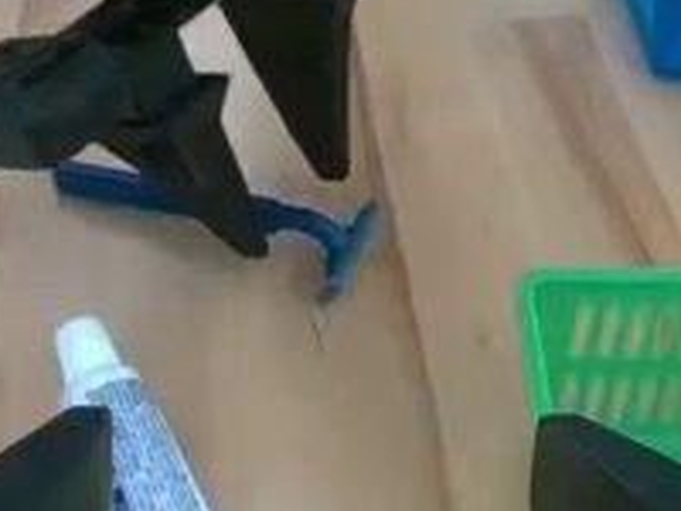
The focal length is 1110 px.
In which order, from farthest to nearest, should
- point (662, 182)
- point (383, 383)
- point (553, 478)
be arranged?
point (662, 182)
point (383, 383)
point (553, 478)

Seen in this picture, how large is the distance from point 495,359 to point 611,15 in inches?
7.38

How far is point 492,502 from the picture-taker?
0.30m

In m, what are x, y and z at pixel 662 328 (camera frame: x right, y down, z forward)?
(0.081, 0.019, 0.290)

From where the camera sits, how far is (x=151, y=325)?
34.2 centimetres

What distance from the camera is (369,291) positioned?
0.35 metres

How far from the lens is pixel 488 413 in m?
0.32

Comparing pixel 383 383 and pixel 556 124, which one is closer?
pixel 383 383

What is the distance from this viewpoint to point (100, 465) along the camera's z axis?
3.76 inches

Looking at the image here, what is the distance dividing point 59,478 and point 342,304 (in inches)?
10.44

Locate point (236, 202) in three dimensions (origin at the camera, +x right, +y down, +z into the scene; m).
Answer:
(-0.032, -0.016, 0.335)

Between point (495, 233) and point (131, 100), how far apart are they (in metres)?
0.14

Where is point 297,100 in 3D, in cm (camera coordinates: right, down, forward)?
(-1.4, -5.0, 35.8)

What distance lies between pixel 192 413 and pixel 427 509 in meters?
0.07

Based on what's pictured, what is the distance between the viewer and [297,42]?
0.34 meters

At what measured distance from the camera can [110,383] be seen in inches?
11.95

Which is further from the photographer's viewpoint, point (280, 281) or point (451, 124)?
point (451, 124)

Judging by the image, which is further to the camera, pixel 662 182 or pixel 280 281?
pixel 662 182

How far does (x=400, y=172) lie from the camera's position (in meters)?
0.39

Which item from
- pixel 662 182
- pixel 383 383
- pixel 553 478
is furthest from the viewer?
pixel 662 182

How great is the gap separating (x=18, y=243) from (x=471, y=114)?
17.0 centimetres

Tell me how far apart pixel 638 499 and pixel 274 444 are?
9.19 inches

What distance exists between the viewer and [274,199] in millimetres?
363
